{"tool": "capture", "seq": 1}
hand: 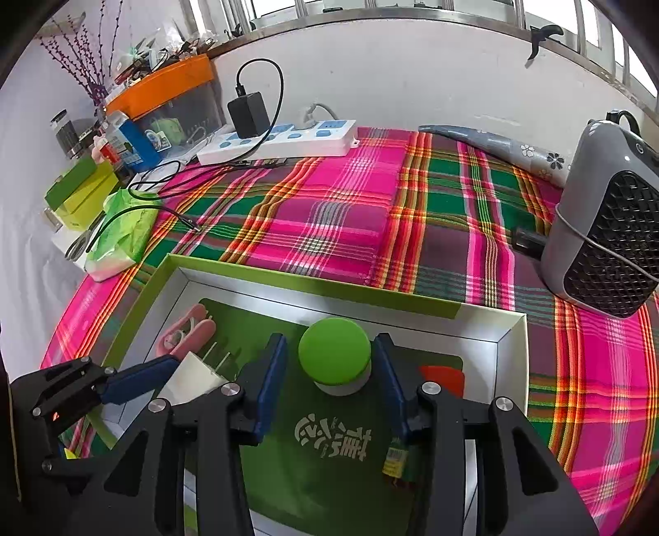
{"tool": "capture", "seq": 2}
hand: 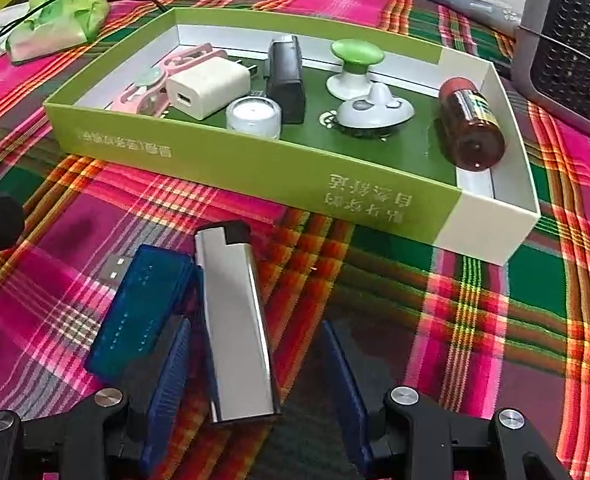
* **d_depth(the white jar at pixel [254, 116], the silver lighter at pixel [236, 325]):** 5.1 cm.
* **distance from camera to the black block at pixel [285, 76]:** 18.1 cm.
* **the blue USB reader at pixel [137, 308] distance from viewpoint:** 11.6 cm.
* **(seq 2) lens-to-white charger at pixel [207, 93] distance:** 18.3 cm.
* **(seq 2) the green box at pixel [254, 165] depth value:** 14.8 cm.
